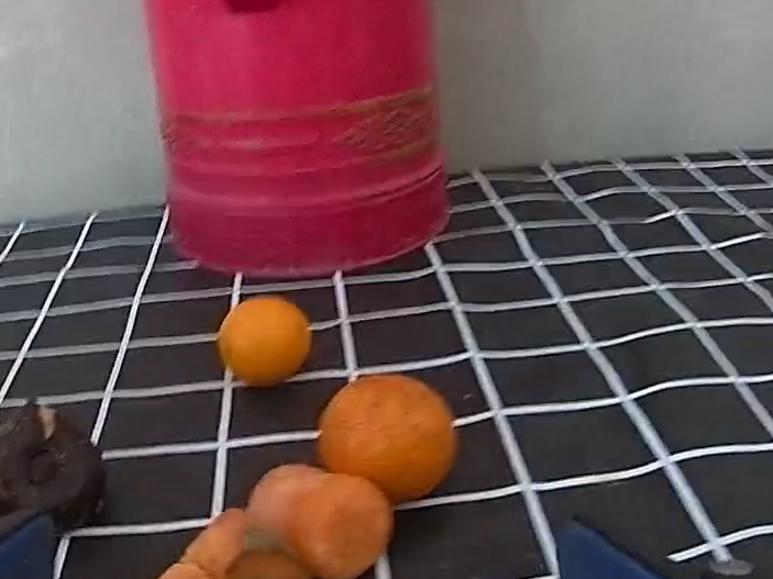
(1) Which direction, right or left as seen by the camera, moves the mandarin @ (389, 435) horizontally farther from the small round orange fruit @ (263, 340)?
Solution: right
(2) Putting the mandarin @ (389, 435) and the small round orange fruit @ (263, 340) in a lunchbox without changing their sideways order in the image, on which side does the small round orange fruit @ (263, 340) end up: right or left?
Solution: left
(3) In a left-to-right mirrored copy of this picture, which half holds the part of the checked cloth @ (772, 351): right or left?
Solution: left
